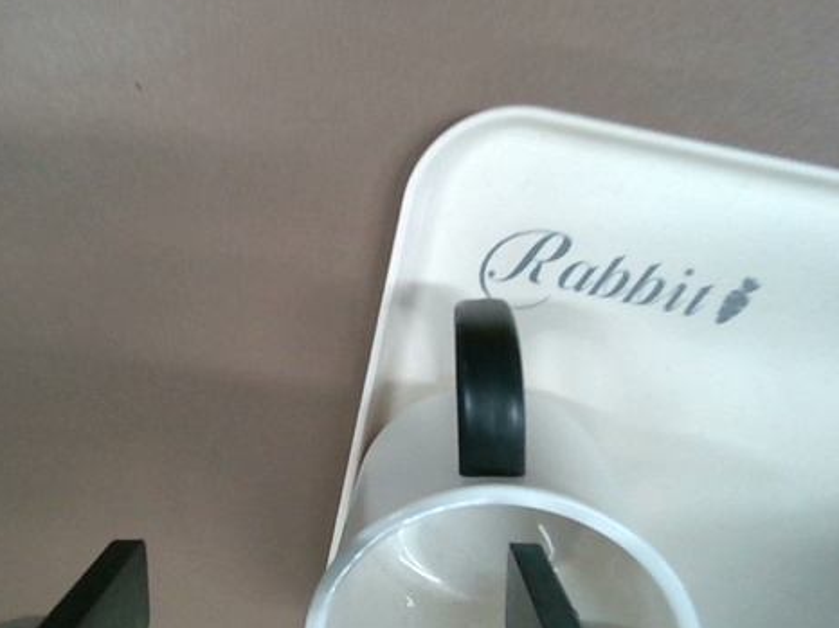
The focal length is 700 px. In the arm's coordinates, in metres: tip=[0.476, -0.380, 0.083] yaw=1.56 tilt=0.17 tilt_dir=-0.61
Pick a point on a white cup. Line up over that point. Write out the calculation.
White cup: pixel (409, 488)
Spot straight below the gripper: (326, 586)
Gap right in the image ≈ 0.019 m
Gap up in the image ≈ 0.020 m
Image right, in the arm's axes = (cos(yaw), sin(yaw)) = (cos(1.56), sin(1.56)) = (0.011, 1.000)
Image up, in the arm's axes = (-sin(yaw), cos(yaw)) = (-1.000, 0.011)
Move = gap right × image right + gap up × image up = 0.019 × (0.011, 1.000) + 0.020 × (-1.000, 0.011) = (-0.020, 0.019) m
Target = tip + move = (0.476, -0.380) + (-0.020, 0.019) = (0.456, -0.361) m
Length of the move = √((-0.020)² + 0.019²) = 0.028 m
Lined up already (within 0.02 m)? 0.028 ≥ 0.02, so no
